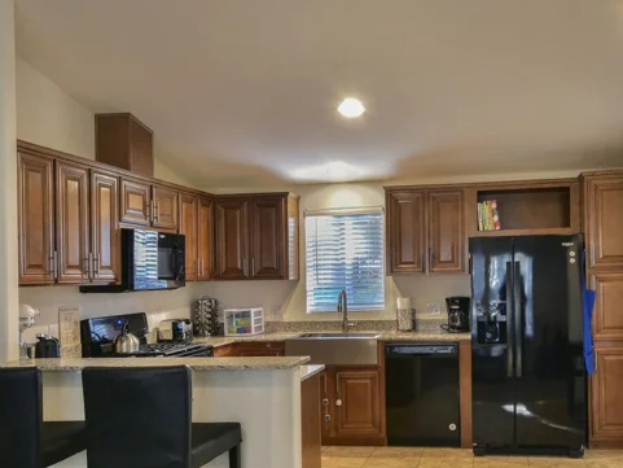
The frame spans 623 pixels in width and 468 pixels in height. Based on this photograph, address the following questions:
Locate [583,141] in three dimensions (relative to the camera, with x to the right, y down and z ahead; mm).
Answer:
(2082, -702, 4429)

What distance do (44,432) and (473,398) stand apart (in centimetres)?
297

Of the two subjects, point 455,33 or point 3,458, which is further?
point 455,33

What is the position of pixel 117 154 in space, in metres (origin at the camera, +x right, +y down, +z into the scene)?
(-1.27, -0.51, 4.51)

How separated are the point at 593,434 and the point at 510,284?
132 cm

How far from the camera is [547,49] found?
3328 mm

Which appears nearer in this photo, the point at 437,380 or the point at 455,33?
the point at 455,33

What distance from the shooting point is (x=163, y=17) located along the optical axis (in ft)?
11.3

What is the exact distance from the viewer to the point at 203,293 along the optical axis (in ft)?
19.1

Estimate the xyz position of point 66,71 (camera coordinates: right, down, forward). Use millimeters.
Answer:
(-1394, -923, 4022)

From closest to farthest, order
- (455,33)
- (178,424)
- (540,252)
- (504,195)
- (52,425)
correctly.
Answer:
(178,424) → (52,425) → (455,33) → (540,252) → (504,195)

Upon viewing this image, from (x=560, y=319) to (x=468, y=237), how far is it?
38.0 inches

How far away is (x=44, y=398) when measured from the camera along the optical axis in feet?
9.82

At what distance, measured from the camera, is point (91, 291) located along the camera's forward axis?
14.3ft

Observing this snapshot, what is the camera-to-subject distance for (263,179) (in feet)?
18.7

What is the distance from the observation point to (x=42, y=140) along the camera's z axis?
400cm

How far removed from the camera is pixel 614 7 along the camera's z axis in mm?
2934

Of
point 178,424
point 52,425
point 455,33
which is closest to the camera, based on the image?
point 178,424

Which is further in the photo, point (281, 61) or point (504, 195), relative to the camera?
point (504, 195)

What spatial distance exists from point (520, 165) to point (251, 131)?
2.17 meters

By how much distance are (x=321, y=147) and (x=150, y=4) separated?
1.79m

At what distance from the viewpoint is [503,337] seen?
4.34 meters

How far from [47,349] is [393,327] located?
277 cm
